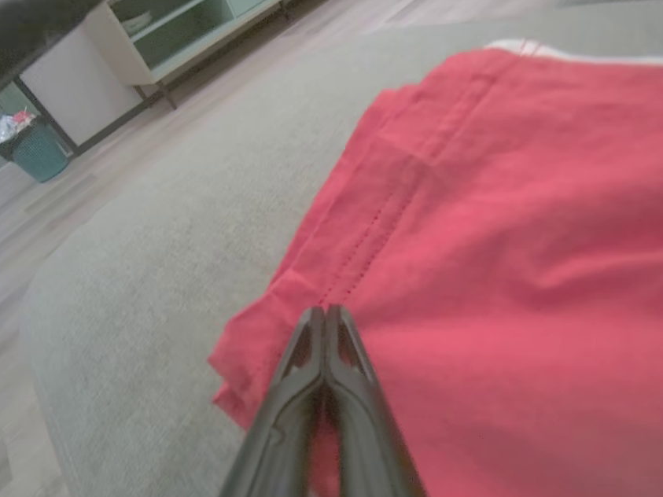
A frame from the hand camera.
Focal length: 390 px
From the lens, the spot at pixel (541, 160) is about 10 cm away.
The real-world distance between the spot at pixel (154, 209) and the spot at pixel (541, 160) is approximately 31 cm.
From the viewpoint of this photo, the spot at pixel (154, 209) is 34 cm away.
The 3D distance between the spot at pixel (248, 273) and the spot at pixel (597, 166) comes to 16 cm.
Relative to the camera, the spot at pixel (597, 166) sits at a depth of 10 cm.
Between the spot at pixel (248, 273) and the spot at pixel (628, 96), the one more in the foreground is the spot at pixel (628, 96).
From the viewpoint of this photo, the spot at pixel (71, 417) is 21 cm away.
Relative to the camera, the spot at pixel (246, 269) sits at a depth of 22 cm.
